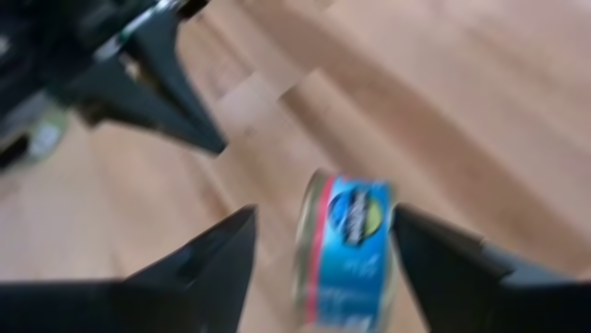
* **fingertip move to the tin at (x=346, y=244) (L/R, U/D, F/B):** 1 centimetre right, 2 centimetres down, 1 centimetre forward.
